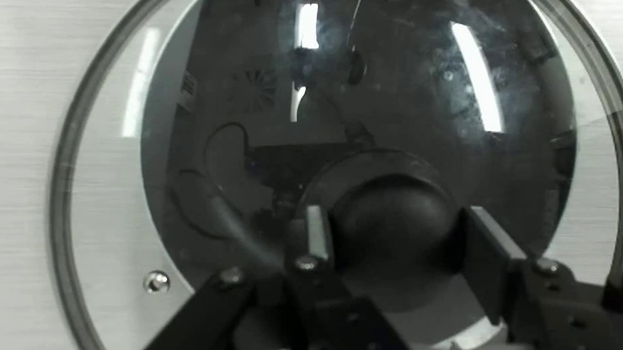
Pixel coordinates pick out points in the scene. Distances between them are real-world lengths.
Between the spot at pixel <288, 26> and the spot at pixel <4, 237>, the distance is 30 cm.
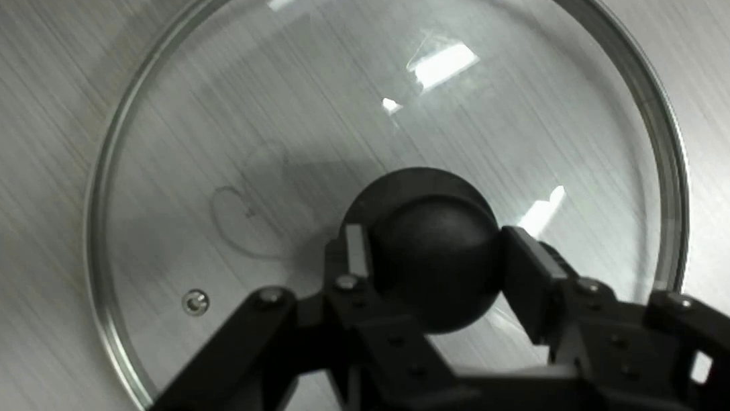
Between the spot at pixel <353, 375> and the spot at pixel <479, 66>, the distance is 16 cm.
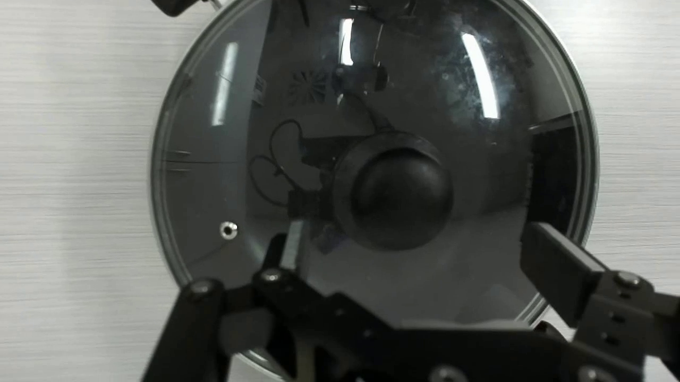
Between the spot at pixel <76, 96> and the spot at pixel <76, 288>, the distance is 16 cm.
